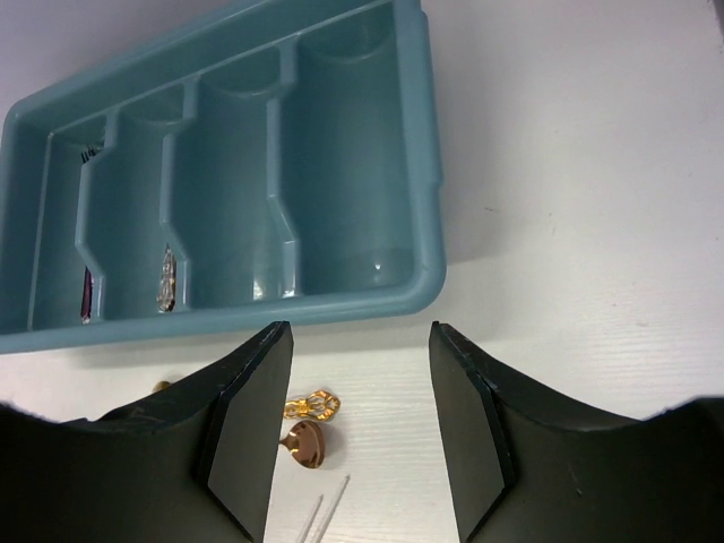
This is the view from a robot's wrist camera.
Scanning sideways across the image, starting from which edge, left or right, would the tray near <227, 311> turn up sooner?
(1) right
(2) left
2
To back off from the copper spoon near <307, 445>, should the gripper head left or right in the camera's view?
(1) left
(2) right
2
